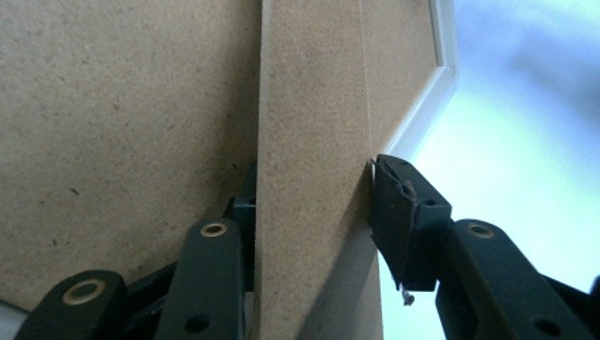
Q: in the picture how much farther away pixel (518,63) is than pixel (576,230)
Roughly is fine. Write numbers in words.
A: six centimetres
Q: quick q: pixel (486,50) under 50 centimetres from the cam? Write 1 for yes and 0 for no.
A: 1
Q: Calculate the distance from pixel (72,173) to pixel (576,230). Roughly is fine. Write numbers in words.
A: twenty-seven centimetres
